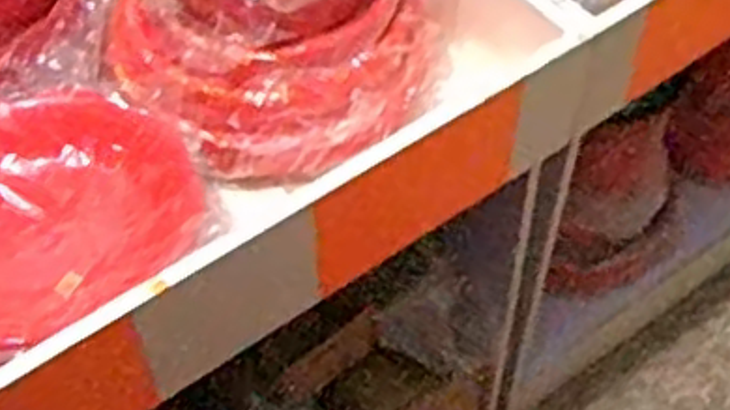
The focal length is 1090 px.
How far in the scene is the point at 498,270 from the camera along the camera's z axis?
1320 mm

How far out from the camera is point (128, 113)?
38.43 inches

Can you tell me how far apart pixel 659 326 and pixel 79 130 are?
1091 mm

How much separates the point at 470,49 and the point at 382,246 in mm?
235

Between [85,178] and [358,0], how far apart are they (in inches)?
11.47

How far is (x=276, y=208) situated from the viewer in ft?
2.85

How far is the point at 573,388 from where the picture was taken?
5.554 ft

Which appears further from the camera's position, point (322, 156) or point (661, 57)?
point (661, 57)

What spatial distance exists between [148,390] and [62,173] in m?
0.21

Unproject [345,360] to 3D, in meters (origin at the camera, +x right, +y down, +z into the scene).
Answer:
(-0.024, 0.186, 1.311)

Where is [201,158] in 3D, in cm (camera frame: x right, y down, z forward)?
(-14.6, -4.2, 97.0)

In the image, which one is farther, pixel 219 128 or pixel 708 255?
pixel 708 255

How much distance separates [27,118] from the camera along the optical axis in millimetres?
977

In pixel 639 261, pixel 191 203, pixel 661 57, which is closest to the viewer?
pixel 191 203

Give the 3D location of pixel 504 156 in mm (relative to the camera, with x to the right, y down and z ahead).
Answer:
(129, -45, 1026)

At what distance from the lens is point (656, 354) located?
5.675 ft

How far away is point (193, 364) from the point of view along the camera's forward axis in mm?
919

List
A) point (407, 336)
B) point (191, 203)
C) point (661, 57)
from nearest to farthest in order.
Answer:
point (191, 203)
point (661, 57)
point (407, 336)

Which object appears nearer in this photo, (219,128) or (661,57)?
(219,128)

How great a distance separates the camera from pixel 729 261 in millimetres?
1806

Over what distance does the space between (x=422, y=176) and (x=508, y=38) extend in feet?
0.68

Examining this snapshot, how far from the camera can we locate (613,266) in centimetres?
162.6

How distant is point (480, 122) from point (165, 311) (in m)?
0.32
